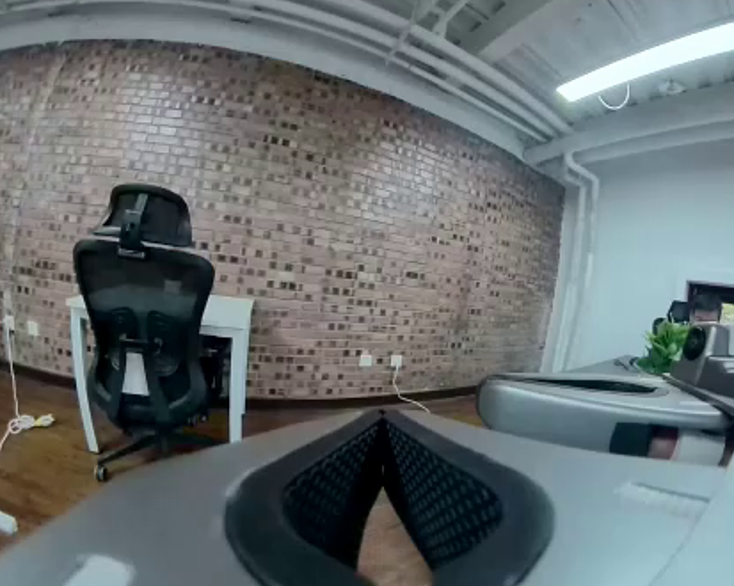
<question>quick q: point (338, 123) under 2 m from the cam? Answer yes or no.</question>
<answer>Yes</answer>
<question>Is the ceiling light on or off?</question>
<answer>On</answer>
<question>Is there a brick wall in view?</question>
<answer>Yes, a brick wall runs across the room.</answer>
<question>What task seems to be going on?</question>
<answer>No clear task; the gripper isn't holding anything</answer>
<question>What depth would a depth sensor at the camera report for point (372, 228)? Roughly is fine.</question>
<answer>1.8 m</answer>
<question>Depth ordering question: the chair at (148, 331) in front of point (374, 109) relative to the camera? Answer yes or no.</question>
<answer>Yes</answer>
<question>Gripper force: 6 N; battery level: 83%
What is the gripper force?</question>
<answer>The gripper force is 6 N.</answer>
